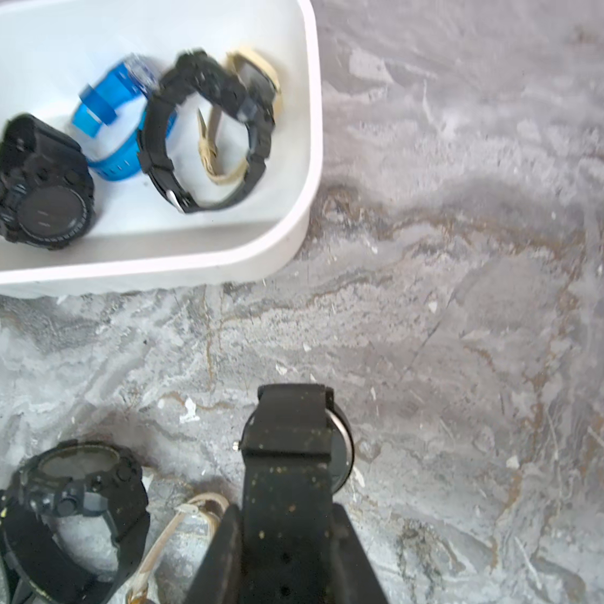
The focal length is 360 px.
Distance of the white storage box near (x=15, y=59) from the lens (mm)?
The white storage box near (x=15, y=59) sits about 244 mm away.

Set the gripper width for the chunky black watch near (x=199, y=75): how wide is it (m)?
Probably around 0.078 m.

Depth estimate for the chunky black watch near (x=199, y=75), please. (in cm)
Maybe 19.3 cm.

